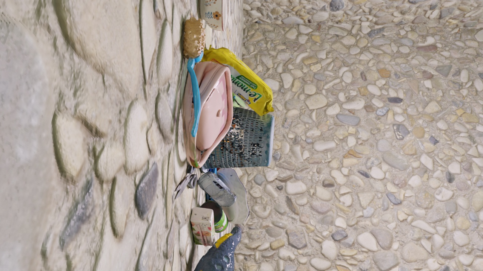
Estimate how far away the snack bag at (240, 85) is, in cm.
96.5
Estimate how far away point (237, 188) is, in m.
1.169
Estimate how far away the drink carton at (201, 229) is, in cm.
89.0
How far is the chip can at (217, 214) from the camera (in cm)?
106.4
